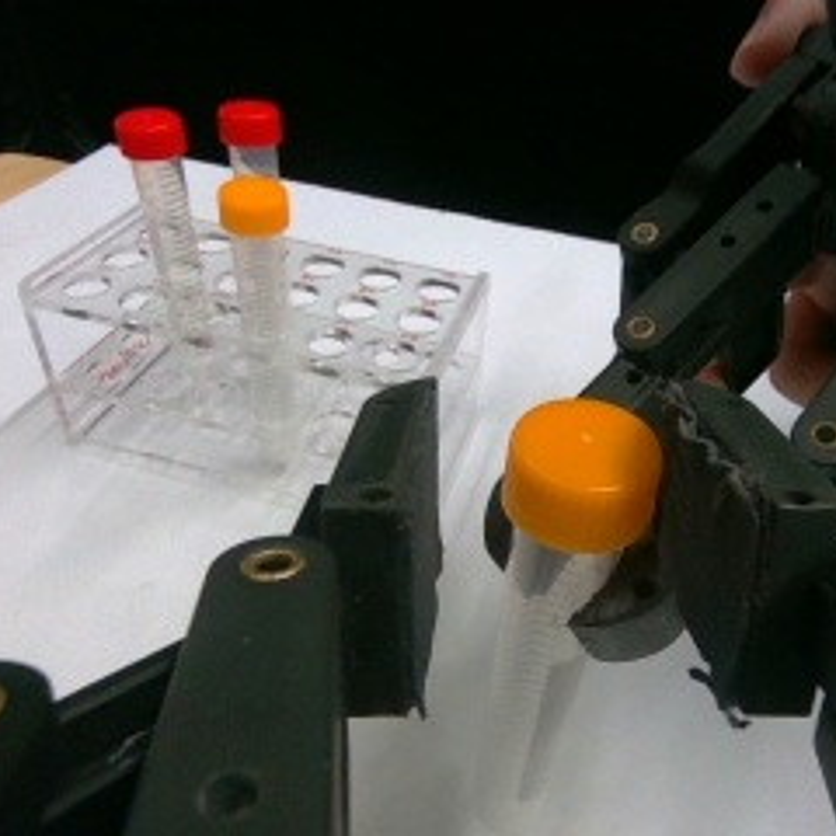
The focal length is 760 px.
Query: Scanning the photo from right to left, which object comes up first: the orange cap located at [252, 196] or the orange-capped tube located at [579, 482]?
Result: The orange-capped tube.
Query: In which direction, right or left, would the orange cap located at [252, 196] travel across the frame if it were taken away from the middle?
Result: Left.
Query: If the orange-capped tube is ranked as more distant from the camera than the orange cap located at [252, 196], is that ranking correct or wrong?
Result: Wrong.
Query: If this photo were rotated a quarter turn anticlockwise, which part would the orange-capped tube end up in, top or bottom?
Result: Top.
Query: If a robot cleared objects in order of distance from the camera, nearest first, would the orange cap located at [252, 196] be cleared before the orange-capped tube?
Result: No.
